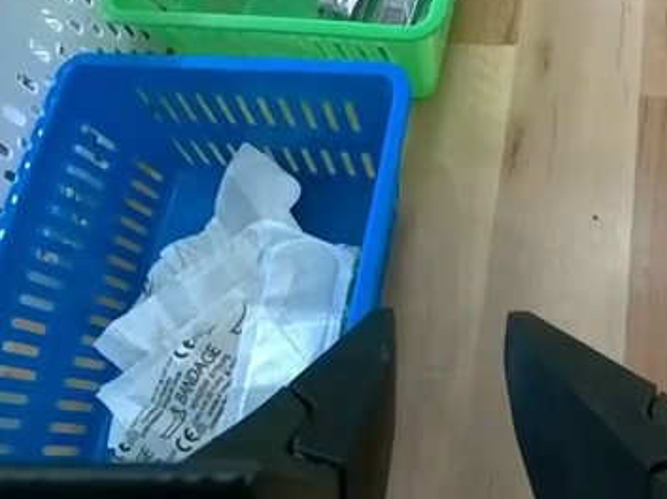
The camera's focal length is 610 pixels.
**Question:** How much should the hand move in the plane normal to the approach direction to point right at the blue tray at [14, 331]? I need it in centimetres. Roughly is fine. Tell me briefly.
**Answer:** Go 12 cm to the left and 3 cm down.

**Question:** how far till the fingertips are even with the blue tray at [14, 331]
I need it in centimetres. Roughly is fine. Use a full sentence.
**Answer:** The forward distance from the fingertips along the gripper's pointing direction to the blue tray at [14, 331] is 6 cm.

